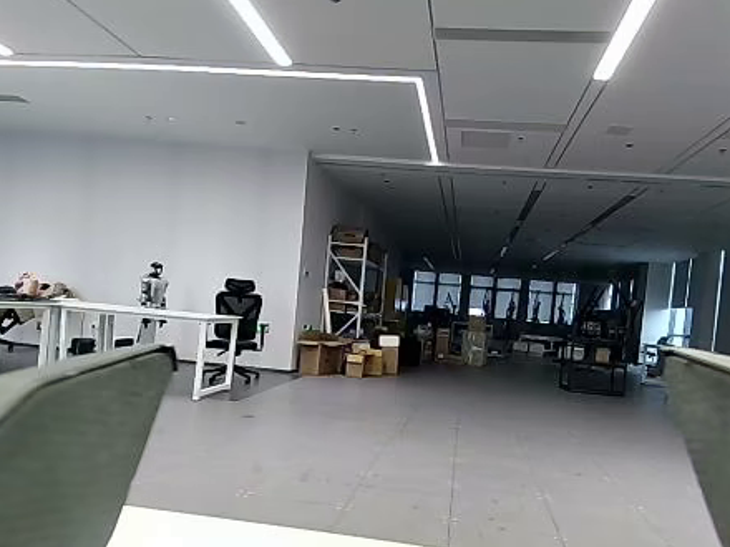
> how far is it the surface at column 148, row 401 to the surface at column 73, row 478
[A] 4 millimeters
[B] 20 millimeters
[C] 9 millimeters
B
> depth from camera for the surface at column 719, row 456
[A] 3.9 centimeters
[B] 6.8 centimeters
B
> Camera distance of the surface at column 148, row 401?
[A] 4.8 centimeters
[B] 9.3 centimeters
B
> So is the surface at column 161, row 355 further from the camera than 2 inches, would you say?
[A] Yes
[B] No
A
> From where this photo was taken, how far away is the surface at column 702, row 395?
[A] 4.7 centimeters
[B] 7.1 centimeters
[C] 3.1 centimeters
B
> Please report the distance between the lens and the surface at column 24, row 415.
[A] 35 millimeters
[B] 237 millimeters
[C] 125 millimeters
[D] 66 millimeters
D
